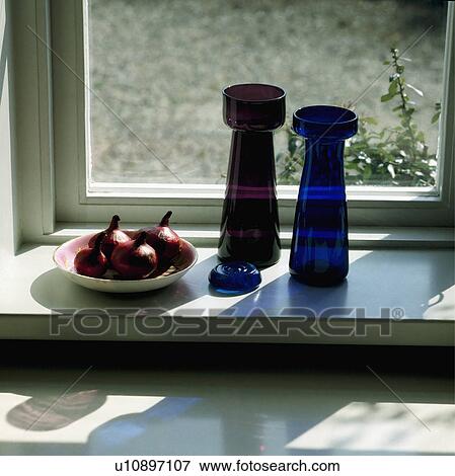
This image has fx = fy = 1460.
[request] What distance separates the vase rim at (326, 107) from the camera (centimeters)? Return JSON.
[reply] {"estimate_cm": 171}
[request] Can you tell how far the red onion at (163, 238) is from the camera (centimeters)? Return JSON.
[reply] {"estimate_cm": 170}
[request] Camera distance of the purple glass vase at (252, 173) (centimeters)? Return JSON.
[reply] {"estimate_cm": 172}
